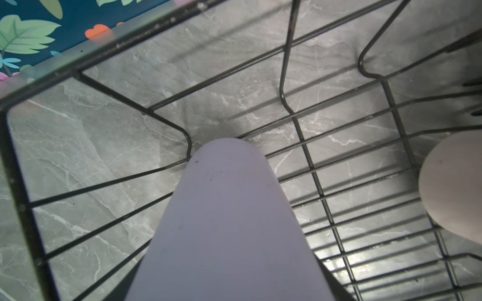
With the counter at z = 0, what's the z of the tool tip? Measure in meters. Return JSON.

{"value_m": 0.093}

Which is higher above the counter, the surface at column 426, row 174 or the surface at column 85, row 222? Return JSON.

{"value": "surface at column 426, row 174"}

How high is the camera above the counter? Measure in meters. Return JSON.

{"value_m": 0.185}

